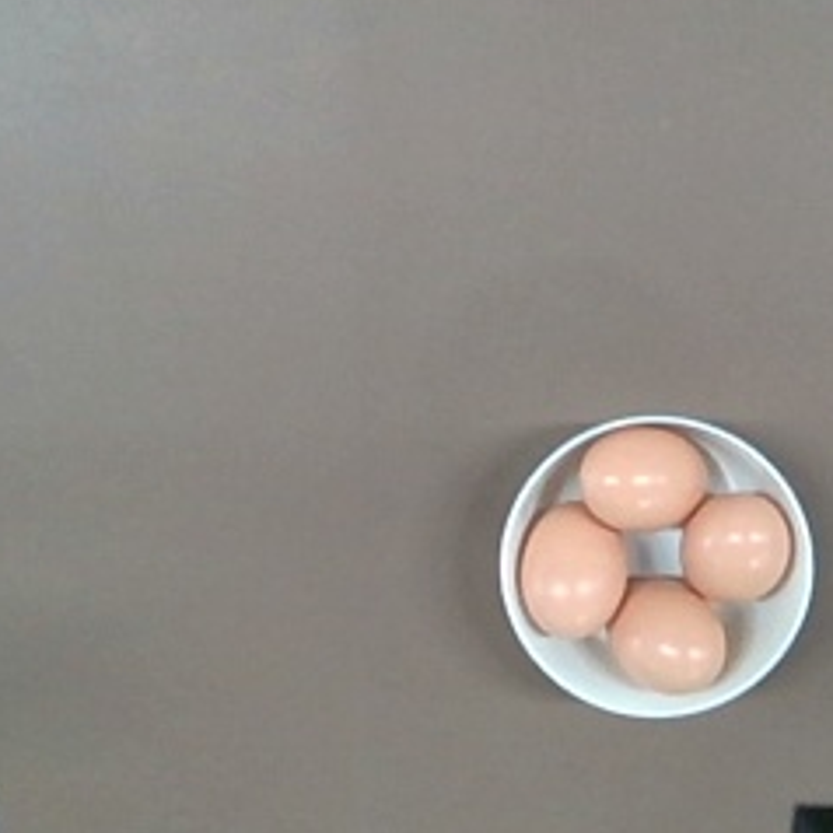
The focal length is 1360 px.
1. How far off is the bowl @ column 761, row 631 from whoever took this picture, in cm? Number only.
52.8
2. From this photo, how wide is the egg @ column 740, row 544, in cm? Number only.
4.1
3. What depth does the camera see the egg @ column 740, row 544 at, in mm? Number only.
514
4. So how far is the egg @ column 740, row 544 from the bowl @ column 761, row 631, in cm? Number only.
4.0
